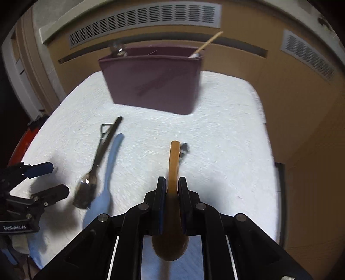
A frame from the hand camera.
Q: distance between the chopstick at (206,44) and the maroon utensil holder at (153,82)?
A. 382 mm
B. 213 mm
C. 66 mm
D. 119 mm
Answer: D. 119 mm
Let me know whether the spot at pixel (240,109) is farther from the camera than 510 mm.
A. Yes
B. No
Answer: B. No
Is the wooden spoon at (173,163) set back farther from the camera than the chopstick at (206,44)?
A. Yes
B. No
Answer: B. No
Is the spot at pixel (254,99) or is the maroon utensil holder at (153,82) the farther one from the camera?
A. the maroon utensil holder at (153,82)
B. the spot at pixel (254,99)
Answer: B. the spot at pixel (254,99)
